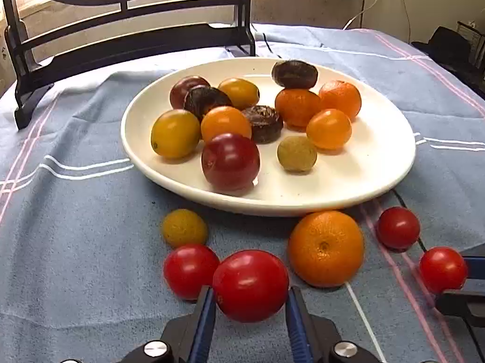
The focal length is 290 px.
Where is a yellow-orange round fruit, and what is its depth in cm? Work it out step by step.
Position in the image: (223, 119)
Endpoints: (200, 125), (248, 121)
Apparent span = √((248 − 200)² + (125 − 121)²) = 48 px
True span ≈ 3.6 cm
Distance from the camera = focal length × true span / apparent span = 290 × 3.6 / 48 = 21.8 cm
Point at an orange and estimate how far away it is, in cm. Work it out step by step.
Position in the image: (325, 244)
Endpoints: (287, 253), (363, 244)
Apparent span = √((363 − 287)² + (253 − 244)²) = 77 px
True span ≈ 4.2 cm
Distance from the camera = focal length × true span / apparent span = 290 × 4.2 / 77 = 15.8 cm
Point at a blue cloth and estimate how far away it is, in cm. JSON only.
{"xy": [48, 263], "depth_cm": 16.1}
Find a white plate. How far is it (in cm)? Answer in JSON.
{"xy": [377, 157], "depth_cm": 22.8}
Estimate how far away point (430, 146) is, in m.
0.264
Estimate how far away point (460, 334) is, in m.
0.139
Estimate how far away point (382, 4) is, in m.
0.873
